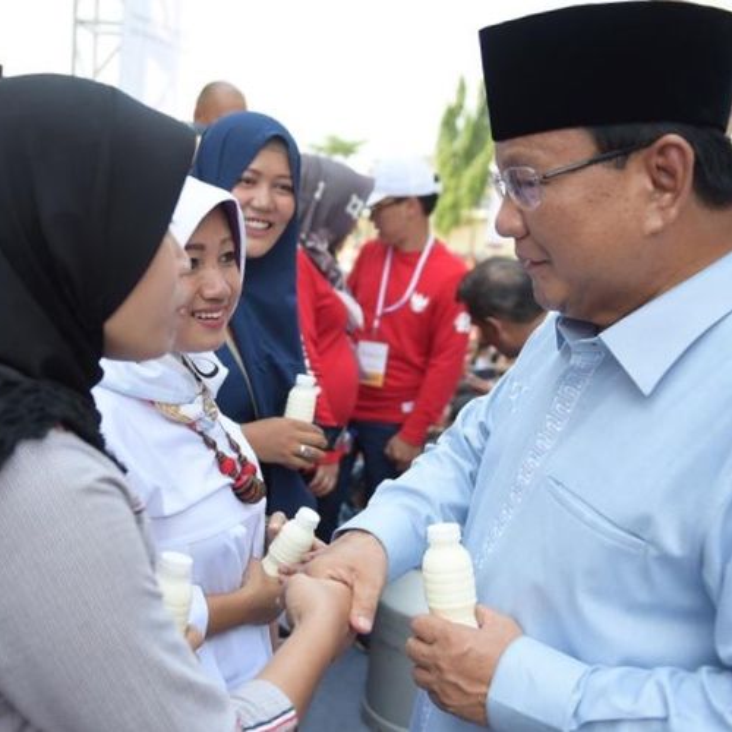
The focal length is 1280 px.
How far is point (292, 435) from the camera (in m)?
1.879
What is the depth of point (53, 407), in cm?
106.3
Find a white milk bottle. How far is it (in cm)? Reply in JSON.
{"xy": [448, 576], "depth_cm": 126.3}
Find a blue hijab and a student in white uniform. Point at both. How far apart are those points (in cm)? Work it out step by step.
Blue hijab: pixel (259, 299), depth ≈ 202.6 cm
Student in white uniform: pixel (199, 445), depth ≈ 157.2 cm
Offset in the image plane ≈ 21.0 cm
Depth offset = 202.6 - 157.2 = 45.4 cm
Straight-line distance = √(offset in the image plane² + depth offset²) = √(21.0² + 45.4²) = 50.0 cm
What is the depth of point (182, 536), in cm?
152.1
